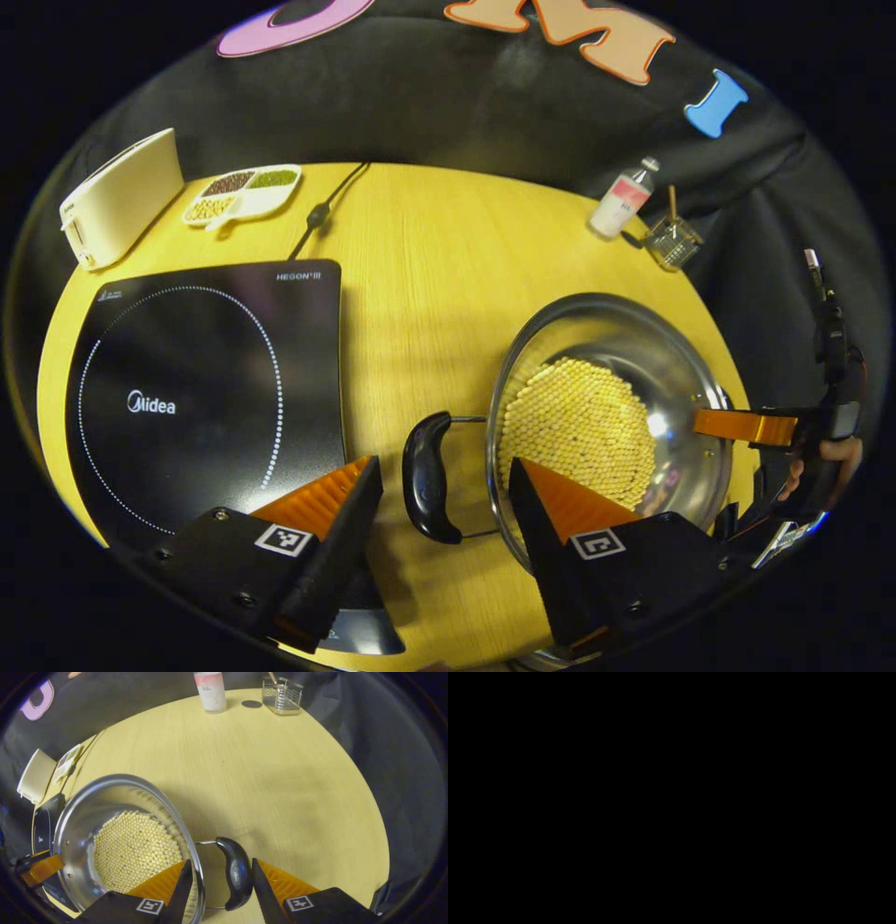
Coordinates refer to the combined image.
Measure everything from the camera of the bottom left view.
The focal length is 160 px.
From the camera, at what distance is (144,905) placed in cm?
5.7

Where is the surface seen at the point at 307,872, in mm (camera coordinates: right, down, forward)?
(112, 110, 157)

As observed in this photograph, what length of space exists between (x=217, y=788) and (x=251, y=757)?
3.44 inches

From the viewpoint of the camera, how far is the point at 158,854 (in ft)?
0.60

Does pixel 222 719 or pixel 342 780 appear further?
pixel 222 719

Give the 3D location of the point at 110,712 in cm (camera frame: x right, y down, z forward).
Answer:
(-38.9, -34.4, 33.5)

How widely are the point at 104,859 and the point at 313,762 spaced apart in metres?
0.42

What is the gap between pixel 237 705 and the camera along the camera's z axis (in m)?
0.34

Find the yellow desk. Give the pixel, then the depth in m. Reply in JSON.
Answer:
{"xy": [285, 784], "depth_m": 0.219}

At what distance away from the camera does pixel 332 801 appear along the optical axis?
0.20 meters

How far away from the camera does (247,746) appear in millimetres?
261

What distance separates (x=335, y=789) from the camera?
0.21 metres

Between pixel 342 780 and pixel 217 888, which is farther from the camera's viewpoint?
pixel 342 780

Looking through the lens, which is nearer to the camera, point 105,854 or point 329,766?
point 105,854

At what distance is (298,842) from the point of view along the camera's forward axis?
0.584ft

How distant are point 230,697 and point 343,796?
1.379 ft

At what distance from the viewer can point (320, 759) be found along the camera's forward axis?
9.31 inches

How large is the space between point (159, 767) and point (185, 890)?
232 mm
